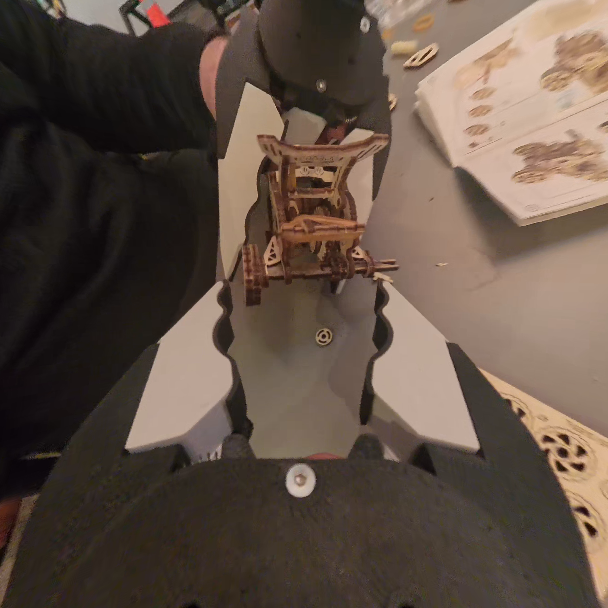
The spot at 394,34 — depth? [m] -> 0.299 m
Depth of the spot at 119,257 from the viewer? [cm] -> 23.3 cm
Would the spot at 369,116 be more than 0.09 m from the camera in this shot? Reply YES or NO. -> YES
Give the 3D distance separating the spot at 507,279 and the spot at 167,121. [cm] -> 33.6 cm
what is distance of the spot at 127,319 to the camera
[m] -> 0.240 m
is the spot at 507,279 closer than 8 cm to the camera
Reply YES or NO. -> NO
